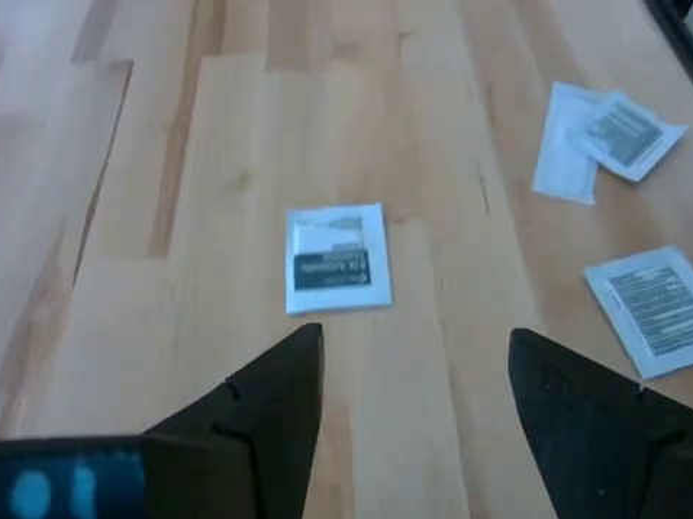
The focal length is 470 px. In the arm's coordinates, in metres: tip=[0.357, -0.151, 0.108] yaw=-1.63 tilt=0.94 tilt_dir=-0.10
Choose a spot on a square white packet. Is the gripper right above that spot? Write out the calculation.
Square white packet: pixel (339, 258)
Spot straight below the gripper: (392, 445)
Gap right in the image ≈ -0.024 m
Gap up in the image ≈ 0.087 m
Image right, in the arm's axes = (cos(yaw), sin(yaw)) = (cos(-1.63), sin(-1.63)) = (-0.059, -0.998)
Image up, in the arm's axes = (-sin(yaw), cos(yaw)) = (0.998, -0.059)
Move = gap right × image right + gap up × image up = -0.024 × (-0.059, -0.998) + 0.087 × (0.998, -0.059) = (0.088, 0.019) m
New position = tip + move = (0.357, -0.151) + (0.088, 0.019) = (0.445, -0.132) m
Distance to move = √(0.088² + 0.019²) = 0.090 m
Lined up (within 0.02 m)? 0.090 ≥ 0.02, so no
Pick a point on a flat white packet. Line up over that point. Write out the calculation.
Flat white packet: pixel (664, 308)
Spot straight below the gripper: (392, 445)
Gap right in the image ≈ 0.129 m
Gap up in the image ≈ 0.060 m
Image right, in the arm's axes = (cos(yaw), sin(yaw)) = (cos(-1.63), sin(-1.63)) = (-0.059, -0.998)
Image up, in the arm's axes = (-sin(yaw), cos(yaw)) = (0.998, -0.059)
Move = gap right × image right + gap up × image up = 0.129 × (-0.059, -0.998) + 0.060 × (0.998, -0.059) = (0.052, -0.132) m
New position = tip + move = (0.357, -0.151) + (0.052, -0.132) = (0.409, -0.283) m
Distance to move = √(0.052² + (-0.132)²) = 0.142 m
Lined up already (within 0.02 m)? 0.142 ≥ 0.02, so no
